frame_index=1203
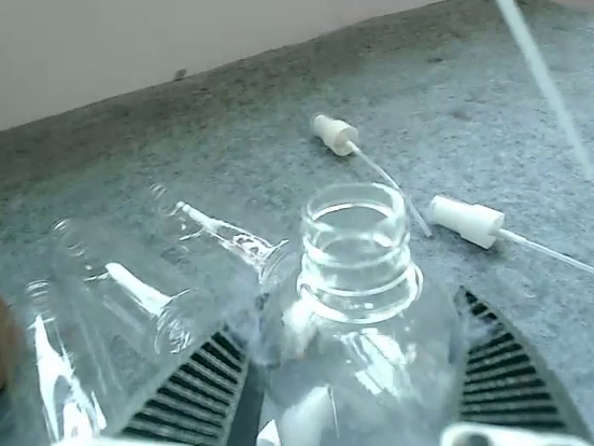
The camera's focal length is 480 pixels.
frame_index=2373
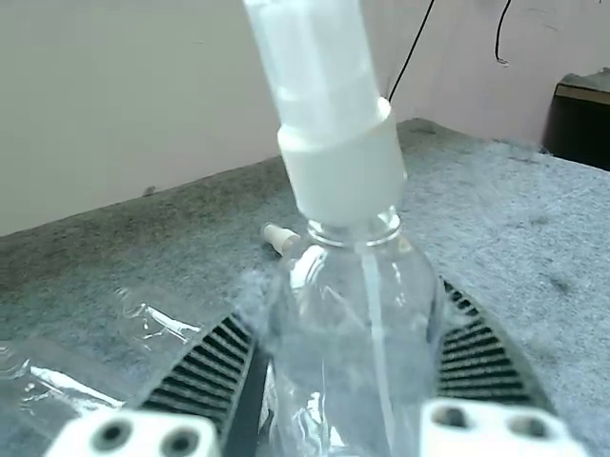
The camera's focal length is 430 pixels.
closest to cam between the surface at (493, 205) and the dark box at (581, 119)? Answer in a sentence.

Out of the surface at (493, 205) and the dark box at (581, 119), closest to the camera is the surface at (493, 205).

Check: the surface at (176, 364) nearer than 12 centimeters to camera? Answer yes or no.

Yes.

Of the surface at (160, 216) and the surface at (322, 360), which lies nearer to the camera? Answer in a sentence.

Weighing the surface at (160, 216) against the surface at (322, 360) for camera distance, the nearer is the surface at (322, 360).

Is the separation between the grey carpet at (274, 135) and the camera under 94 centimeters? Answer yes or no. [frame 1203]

Yes.

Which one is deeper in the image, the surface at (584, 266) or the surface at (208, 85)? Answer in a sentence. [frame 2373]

Of the surface at (208, 85) and the surface at (584, 266), the one with the larger depth is the surface at (208, 85).

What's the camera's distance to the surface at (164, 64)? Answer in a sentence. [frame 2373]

The picture puts the surface at (164, 64) at a depth of 43.0 centimeters.

